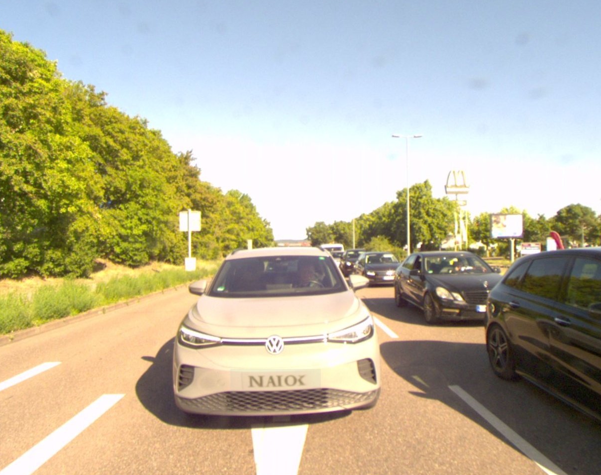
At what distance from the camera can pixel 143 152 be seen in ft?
101

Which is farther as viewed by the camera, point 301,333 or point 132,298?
point 132,298

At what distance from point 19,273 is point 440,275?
597 inches

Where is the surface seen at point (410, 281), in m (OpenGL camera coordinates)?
(2.61, -1.08, -10.88)

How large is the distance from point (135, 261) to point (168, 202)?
4.63m

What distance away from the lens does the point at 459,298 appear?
8.62 m

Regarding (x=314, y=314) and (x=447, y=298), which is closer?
(x=314, y=314)

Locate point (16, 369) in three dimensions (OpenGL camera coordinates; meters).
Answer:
(-4.51, -2.09, -7.00)

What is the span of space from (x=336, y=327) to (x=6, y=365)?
6.26 m

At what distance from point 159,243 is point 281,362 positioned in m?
32.4

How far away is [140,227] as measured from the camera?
28947 mm

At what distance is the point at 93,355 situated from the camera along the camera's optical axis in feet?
25.4

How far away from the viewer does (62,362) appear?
732 centimetres

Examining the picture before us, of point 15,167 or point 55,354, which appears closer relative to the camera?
point 55,354

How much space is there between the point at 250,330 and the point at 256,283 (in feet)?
3.73

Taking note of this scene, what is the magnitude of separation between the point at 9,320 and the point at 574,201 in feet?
239

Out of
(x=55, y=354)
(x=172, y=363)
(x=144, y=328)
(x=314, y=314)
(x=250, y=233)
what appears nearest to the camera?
(x=172, y=363)

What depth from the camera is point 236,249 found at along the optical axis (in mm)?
76747

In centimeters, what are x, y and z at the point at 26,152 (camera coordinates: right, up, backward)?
(-913, 280, -1501)

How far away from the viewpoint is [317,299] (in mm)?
4702

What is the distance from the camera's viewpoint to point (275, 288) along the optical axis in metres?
4.96

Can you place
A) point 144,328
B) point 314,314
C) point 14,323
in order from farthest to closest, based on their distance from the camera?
point 144,328, point 14,323, point 314,314

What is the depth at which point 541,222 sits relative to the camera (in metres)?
63.9
